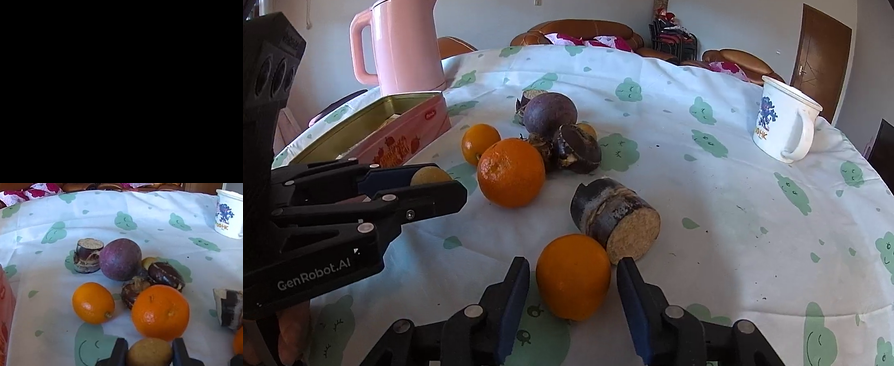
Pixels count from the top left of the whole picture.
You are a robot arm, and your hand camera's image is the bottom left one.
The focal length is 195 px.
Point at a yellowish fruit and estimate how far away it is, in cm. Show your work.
Pixel: (148, 359)
Edges: (127, 354), (170, 364)
Apparent size = √((170 - 127)² + (364 - 354)²) = 44 px
Real size ≈ 2.4 cm
Distance from the camera = focal length × real size / apparent size = 195 × 2.4 / 44 = 10.6 cm
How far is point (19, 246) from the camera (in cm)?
28.9
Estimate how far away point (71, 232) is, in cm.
32.6
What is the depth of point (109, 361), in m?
0.092
